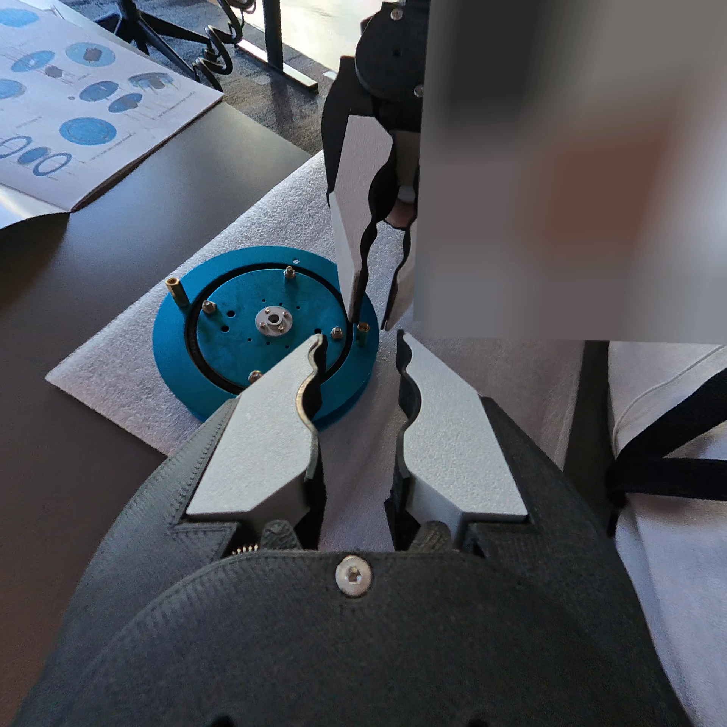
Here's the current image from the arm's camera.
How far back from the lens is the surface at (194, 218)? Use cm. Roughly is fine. Approximately 23 centimeters.
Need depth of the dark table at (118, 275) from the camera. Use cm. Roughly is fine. Approximately 20 centimeters.
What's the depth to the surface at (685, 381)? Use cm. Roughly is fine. Approximately 17 centimeters.
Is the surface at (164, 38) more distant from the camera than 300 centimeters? No.
